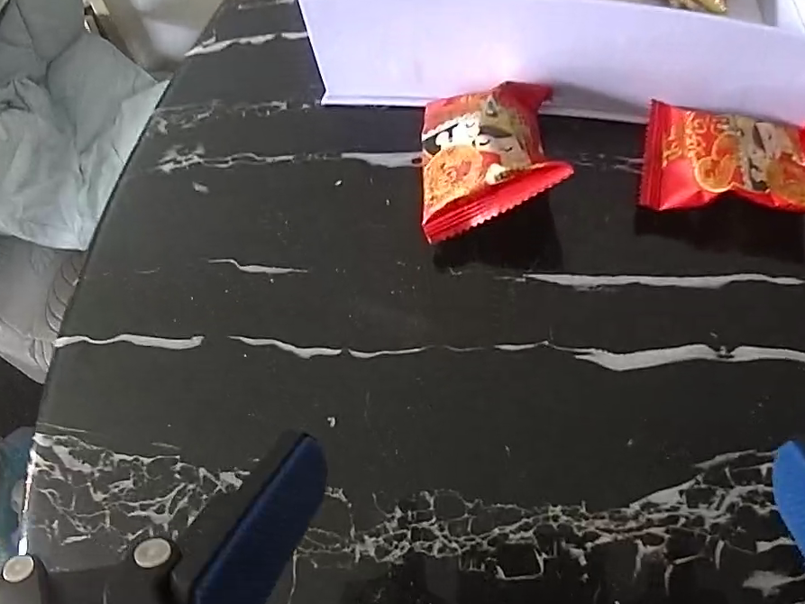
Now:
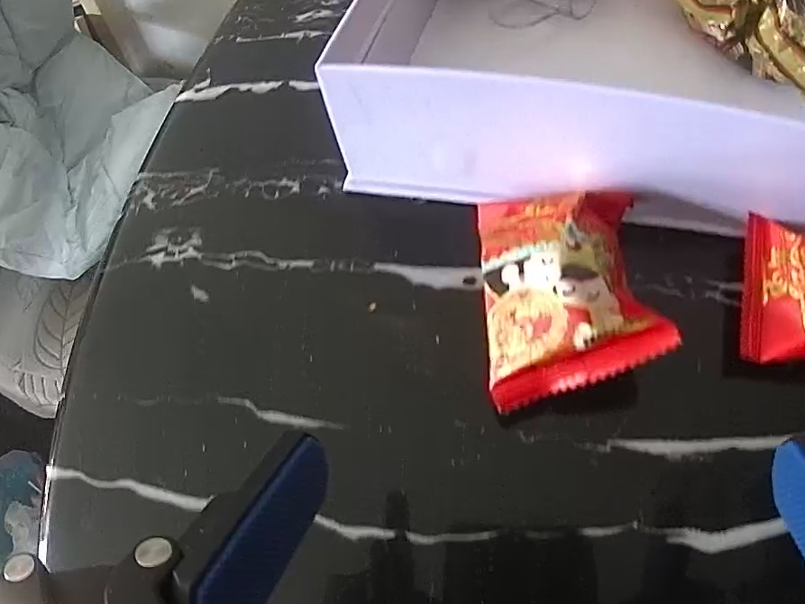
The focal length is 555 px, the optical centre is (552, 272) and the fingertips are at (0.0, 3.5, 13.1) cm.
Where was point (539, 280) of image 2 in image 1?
[463, 139]
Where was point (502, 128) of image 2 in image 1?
[444, 36]
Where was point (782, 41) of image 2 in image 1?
out of view
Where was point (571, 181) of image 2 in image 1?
[499, 79]
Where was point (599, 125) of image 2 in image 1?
[519, 27]
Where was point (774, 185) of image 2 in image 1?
[669, 69]
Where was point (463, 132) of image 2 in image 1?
[414, 42]
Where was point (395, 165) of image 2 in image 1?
[361, 77]
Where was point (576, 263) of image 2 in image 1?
[492, 125]
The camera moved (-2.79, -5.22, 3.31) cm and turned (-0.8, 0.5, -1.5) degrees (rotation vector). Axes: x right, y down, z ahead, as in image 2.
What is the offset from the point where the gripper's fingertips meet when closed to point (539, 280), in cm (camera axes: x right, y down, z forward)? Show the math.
Match in image 1: (463, 139)
Lens distortion: small
With the camera's turn undone = (463, 139) rotated by (0.8, -0.5, 1.5) degrees = (461, 128)
Disparity in y = 128 − 280 = -152 px
Pixels from centre = 128 − 272 = -144 px
Depth = (focal length × move down − pixels from centre × move ahead) / disparity = (555 × (-5.22) − (-144) × 3.31) / (-152) = (-2897.1 − (-476.64)) / (-152) = -2420.46 / (-152) = 15.9 cm
Right of the camera = (x − centre x) × depth / focal length = (539 − 552) × 15.9 / 555 = -0.4 cm
Down from the camera = (y − centre y) × depth / focal length = (280 − 272) × 15.9 / 555 = 0.2 cm
From the fingertips = (right, down, depth) − fingertips = (-0.4, 0.2, 15.9) − (0.0, 3.5, 13.1) = (-0.4, -3.3, 2.8) cm
Between the fingers? no
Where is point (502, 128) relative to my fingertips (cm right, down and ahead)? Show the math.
Match in image 1: (444, 36)
Lens distortion: too large to triangulate
Depth by eye ≈ 16.5 cm
Right of the camera = (x − centre x) × depth / focal length = (502 − 552) × 16.5 / 555 = -1.5 cm
Down from the camera = (y − centre y) × depth / focal length = (128 − 272) × 16.5 / 555 = -4.3 cm
From the fingertips = (right, down, depth) − fingertips = (-1.5, -4.3, 16.5) − (0.0, 3.5, 13.1) = (-1.5, -7.8, 3.4) cm
Between the fingers? no
